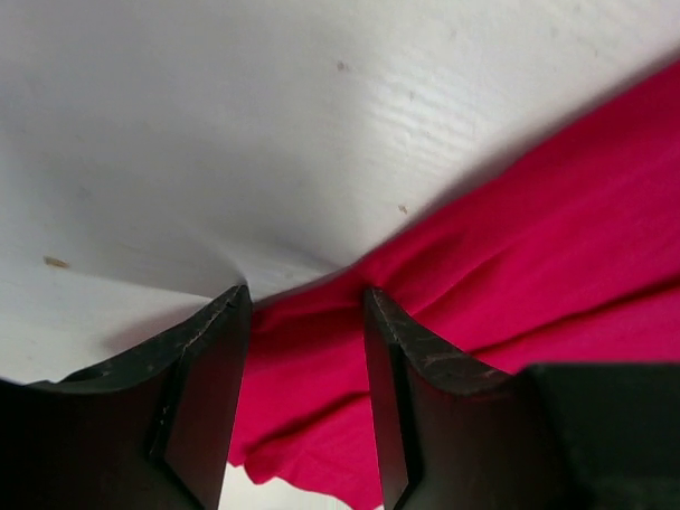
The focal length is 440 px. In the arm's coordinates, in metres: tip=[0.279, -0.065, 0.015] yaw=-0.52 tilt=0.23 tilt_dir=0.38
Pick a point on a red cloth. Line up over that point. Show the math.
Red cloth: pixel (558, 263)
Going straight down, the gripper lands at: (304, 295)
Gap right in the image ≈ 0.081 m
Gap up in the image ≈ 0.014 m
Image right, in the arm's axes = (cos(yaw), sin(yaw)) = (cos(-0.52), sin(-0.52)) = (0.868, -0.497)
Image up, in the arm's axes = (-sin(yaw), cos(yaw)) = (0.497, 0.868)
Move = gap right × image right + gap up × image up = 0.081 × (0.868, -0.497) + 0.014 × (0.497, 0.868) = (0.077, -0.028) m
Target = tip + move = (0.279, -0.065) + (0.077, -0.028) = (0.356, -0.093) m
Distance to move = √(0.077² + (-0.028)²) = 0.082 m
Already lined up (within 0.02 m)? 0.082 ≥ 0.02, so no
